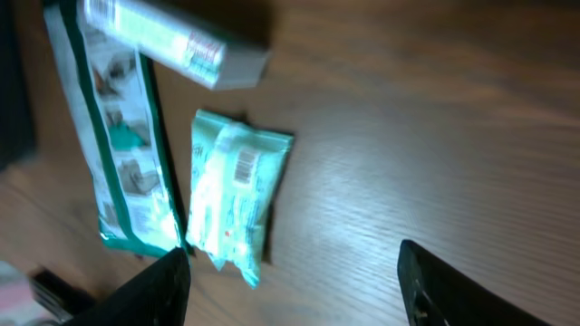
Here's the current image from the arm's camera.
1. In order to align with the pale green packet at column 238, row 155, should the arm translate left or right?
left
2. Give the along-axis distance from the fingertip plane to the pale green packet at column 238, row 155. (Unit: millimetres) Digits only.
128
